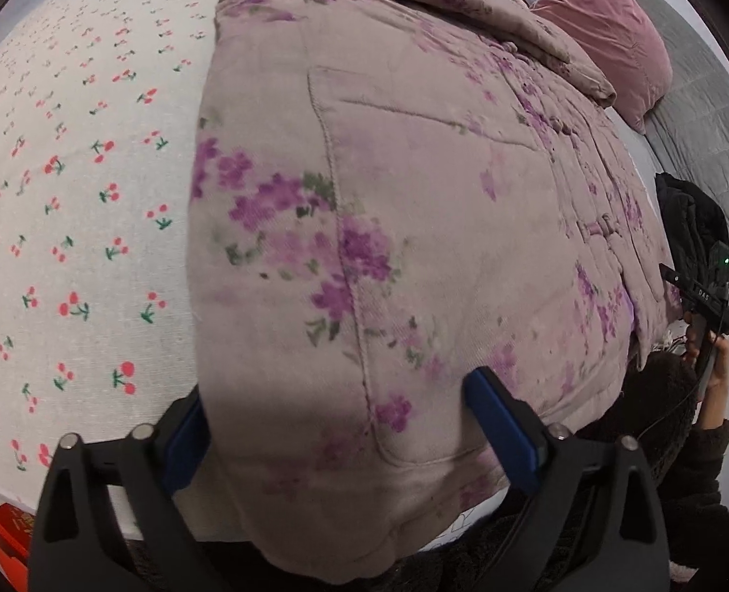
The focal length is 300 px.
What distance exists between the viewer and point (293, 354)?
107mm

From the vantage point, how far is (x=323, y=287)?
117mm

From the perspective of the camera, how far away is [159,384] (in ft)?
0.322

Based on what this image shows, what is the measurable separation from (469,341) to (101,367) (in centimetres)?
17.4

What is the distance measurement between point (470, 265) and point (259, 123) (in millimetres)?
129

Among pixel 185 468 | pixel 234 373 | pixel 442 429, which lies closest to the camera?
pixel 185 468

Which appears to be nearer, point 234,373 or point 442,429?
point 234,373

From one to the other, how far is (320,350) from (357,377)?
0.72 inches

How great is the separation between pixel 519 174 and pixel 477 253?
0.314 feet

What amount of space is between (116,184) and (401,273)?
151 mm

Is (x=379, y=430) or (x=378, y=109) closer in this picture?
(x=379, y=430)

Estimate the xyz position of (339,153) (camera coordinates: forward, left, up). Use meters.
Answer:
(0.131, 0.011, 0.068)

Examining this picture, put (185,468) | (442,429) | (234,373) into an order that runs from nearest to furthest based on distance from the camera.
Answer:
(185,468), (234,373), (442,429)

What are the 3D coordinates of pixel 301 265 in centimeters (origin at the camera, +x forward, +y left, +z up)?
(11.6, 2.5, 1.2)

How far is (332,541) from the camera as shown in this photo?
97mm

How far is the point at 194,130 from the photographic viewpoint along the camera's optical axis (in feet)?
0.402

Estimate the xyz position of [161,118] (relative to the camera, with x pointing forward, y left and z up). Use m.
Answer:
(0.116, 0.113, 0.100)

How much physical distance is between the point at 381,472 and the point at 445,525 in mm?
59

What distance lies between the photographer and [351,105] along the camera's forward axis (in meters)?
0.141

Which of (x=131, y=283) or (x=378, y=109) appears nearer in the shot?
(x=131, y=283)

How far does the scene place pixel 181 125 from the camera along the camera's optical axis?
0.394 feet

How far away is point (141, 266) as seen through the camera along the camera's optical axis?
0.104m

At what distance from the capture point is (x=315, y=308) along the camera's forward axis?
0.113 meters
